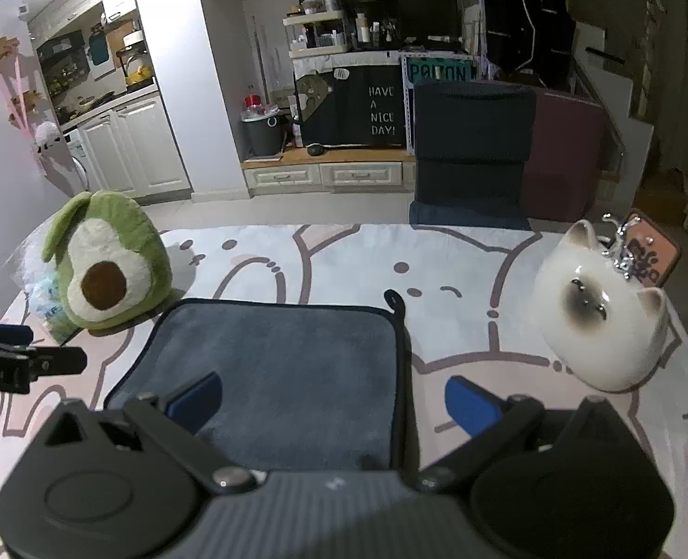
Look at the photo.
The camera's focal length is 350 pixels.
Looking at this photo, is the white cat-shaped ceramic at x=600, y=316 farther from the camera than the dark chair at x=472, y=153? Return a boolean.
false
Looking at this photo, is the point at x=220, y=418 farther from the camera than the point at x=525, y=273? Return a boolean.
false
Looking at this photo, is the point at x=562, y=113 farther from the camera than the point at x=156, y=58? Return a boolean.
false
Looking at this photo, is the point at x=131, y=187 farther from the camera than the point at x=497, y=200? Return a boolean.
true
I'd like the distance from the camera to the point at x=577, y=498.
4.1 cm
Judging from the image, how far is the white cat-shaped ceramic at x=600, y=316 from the dark chair at x=472, y=153?
85.5 cm
